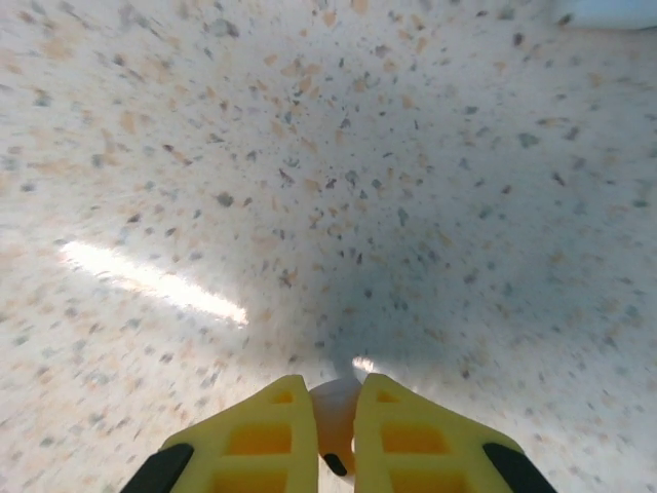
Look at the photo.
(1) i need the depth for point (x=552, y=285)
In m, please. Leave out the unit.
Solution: 0.099
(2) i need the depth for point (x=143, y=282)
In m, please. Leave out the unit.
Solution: 0.101
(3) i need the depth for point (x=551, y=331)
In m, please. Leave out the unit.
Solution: 0.103
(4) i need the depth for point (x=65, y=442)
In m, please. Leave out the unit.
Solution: 0.115
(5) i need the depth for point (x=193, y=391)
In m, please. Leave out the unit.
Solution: 0.110
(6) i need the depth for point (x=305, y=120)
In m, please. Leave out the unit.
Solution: 0.090
